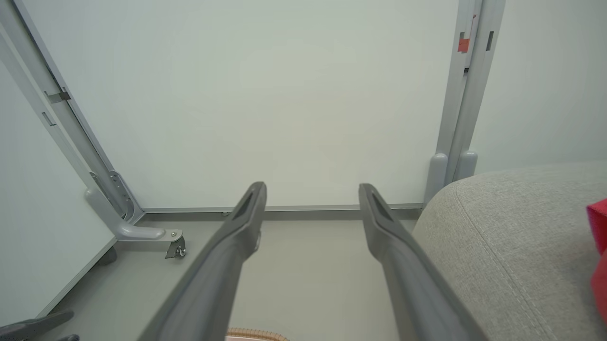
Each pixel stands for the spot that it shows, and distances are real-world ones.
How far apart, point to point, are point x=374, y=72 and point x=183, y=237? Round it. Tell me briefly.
69cm
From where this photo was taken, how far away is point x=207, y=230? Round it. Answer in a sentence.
The depth is 78cm.
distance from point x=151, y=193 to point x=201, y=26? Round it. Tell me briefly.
Just about 55cm.
